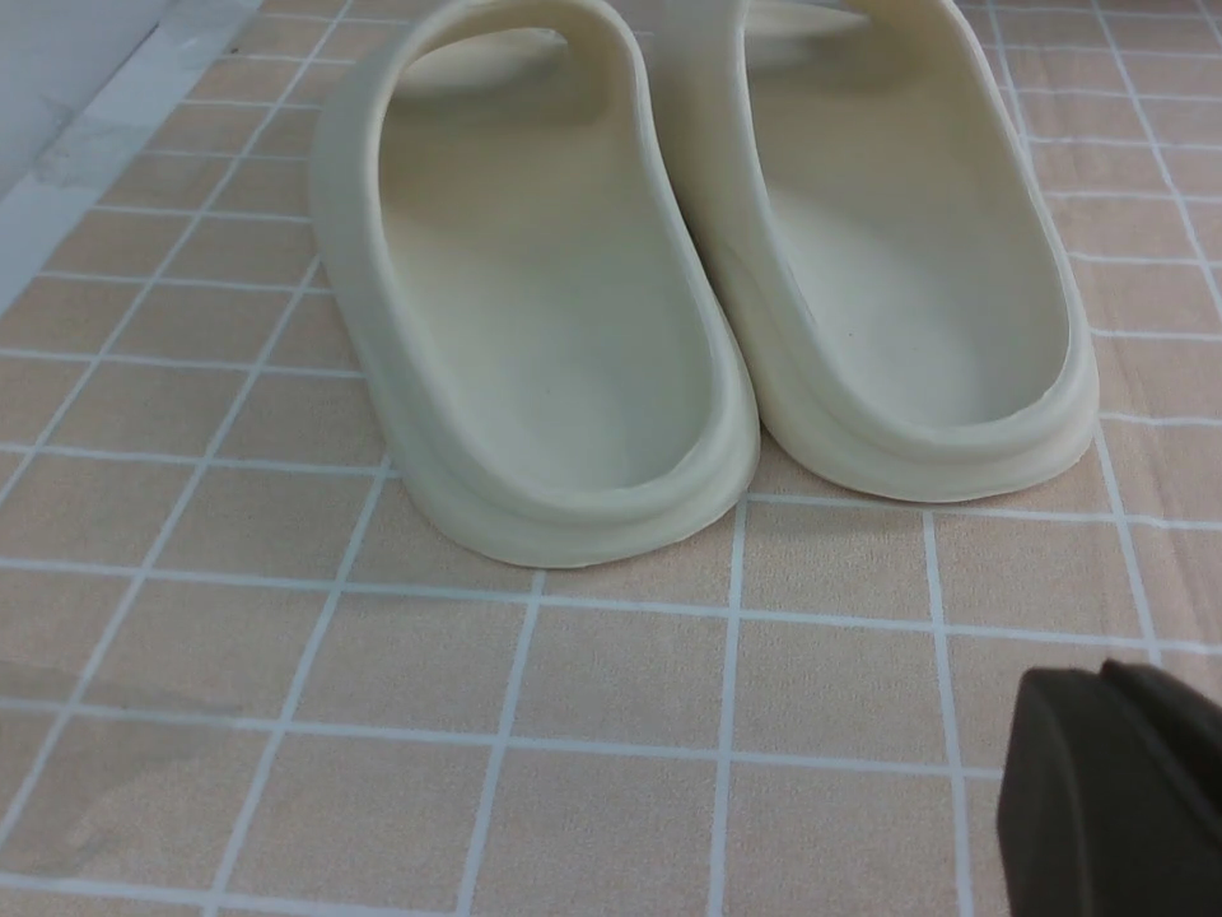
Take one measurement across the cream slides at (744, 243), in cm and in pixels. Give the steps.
Real size: about 19.8 cm
Opposite edges: (342, 313), (1038, 192)
Apparent size = sqrt((1038 - 342)^2 + (313 - 192)^2) = 706 px
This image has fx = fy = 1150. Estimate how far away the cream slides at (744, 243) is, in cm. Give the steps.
Depth = focal length * real size / apparent size = 1150 * 19.8 / 706 = 32.3 cm
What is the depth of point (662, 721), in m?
0.252
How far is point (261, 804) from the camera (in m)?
0.239
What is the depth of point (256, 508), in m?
0.301
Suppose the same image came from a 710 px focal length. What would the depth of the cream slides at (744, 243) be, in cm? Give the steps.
Depth = focal length * real size / apparent size = 710 * 19.8 / 706 = 19.9 cm
